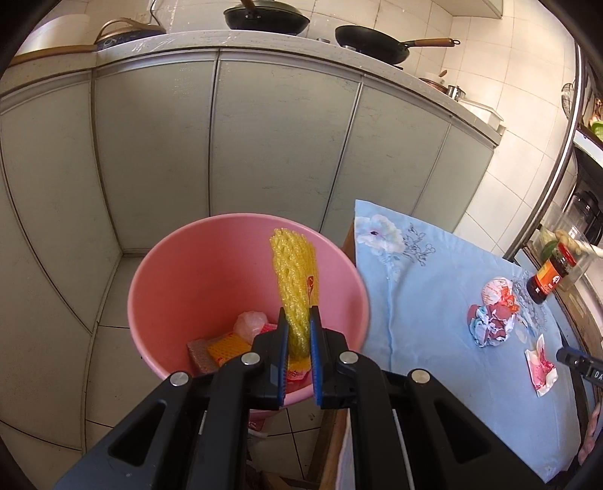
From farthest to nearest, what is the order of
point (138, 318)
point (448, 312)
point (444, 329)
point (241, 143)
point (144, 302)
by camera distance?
point (241, 143), point (448, 312), point (444, 329), point (144, 302), point (138, 318)

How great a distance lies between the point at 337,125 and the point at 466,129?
56.8 cm

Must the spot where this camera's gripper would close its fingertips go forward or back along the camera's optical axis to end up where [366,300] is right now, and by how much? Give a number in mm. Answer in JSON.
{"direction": "forward", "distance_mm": 77}

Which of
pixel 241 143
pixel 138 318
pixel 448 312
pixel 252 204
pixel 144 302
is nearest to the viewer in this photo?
pixel 138 318

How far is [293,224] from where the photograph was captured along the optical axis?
0.283 meters

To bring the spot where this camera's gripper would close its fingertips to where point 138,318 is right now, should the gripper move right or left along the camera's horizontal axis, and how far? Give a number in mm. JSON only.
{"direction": "left", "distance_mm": 134}

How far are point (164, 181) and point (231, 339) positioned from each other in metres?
0.534

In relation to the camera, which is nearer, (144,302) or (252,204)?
(144,302)

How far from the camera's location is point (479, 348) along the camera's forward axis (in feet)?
0.668

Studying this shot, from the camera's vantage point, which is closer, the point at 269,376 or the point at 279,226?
the point at 269,376

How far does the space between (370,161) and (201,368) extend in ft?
2.417

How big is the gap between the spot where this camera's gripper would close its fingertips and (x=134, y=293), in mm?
150

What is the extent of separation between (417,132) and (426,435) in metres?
0.851

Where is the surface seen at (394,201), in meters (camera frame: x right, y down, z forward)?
(0.372, -0.214, 0.843)

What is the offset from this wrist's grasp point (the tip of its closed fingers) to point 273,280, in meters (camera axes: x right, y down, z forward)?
(-0.038, 0.001, 0.208)

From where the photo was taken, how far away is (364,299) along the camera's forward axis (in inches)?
8.20

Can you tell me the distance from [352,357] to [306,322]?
3.5cm

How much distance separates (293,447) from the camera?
44.5 cm

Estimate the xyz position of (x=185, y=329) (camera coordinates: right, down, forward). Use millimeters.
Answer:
(-162, 105, 291)

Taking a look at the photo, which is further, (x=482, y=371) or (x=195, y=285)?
(x=195, y=285)

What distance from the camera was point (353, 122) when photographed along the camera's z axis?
0.600m

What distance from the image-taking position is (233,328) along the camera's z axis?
14.68 inches

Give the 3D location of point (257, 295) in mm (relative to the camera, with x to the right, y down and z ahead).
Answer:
(-66, 62, 360)

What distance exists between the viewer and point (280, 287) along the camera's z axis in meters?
0.119

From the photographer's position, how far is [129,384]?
1.439 feet

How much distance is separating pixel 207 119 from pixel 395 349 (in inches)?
25.46

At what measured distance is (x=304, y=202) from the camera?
77.1 centimetres
